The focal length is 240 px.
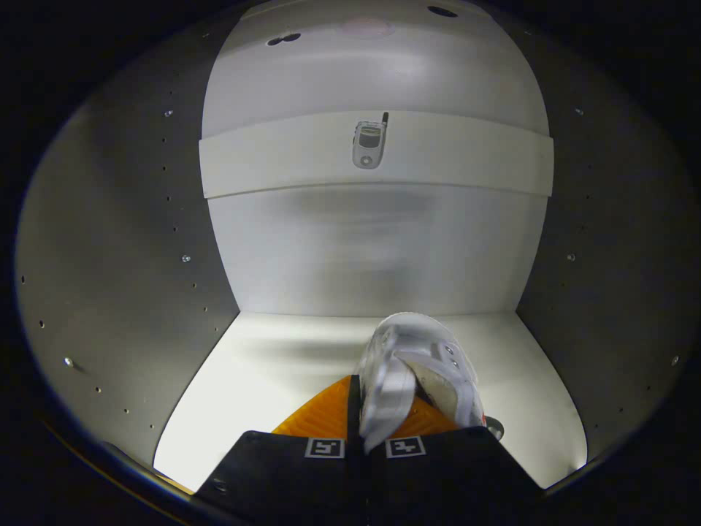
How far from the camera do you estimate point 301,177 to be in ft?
0.618

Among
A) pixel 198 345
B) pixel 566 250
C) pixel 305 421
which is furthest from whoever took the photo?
pixel 198 345

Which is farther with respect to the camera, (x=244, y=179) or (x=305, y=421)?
(x=244, y=179)

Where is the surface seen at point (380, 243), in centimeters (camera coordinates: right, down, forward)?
(2.6, -2.0, 21.3)

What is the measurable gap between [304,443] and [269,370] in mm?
140

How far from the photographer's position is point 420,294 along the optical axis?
9.23 inches

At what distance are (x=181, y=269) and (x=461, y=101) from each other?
0.962 feet

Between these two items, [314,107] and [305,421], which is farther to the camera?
[314,107]

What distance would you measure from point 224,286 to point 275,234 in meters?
0.099

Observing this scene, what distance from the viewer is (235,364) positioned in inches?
7.38

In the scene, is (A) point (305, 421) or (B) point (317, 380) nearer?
(A) point (305, 421)

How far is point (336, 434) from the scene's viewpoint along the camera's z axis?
7.3 centimetres

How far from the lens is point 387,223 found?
0.666ft

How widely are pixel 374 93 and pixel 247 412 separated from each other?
12.04 inches

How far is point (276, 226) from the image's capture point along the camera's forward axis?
213 millimetres

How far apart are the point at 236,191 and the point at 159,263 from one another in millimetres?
102

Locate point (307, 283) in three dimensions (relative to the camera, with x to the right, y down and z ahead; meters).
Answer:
(-0.044, 0.023, 0.240)

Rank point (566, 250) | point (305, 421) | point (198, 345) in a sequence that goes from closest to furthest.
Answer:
1. point (305, 421)
2. point (566, 250)
3. point (198, 345)

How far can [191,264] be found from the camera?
0.192 m

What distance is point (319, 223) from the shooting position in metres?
0.208

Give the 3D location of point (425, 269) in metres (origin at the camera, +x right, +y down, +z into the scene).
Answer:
(0.072, 0.007, 0.221)

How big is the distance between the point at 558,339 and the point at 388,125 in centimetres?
25.8

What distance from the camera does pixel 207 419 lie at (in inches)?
4.84
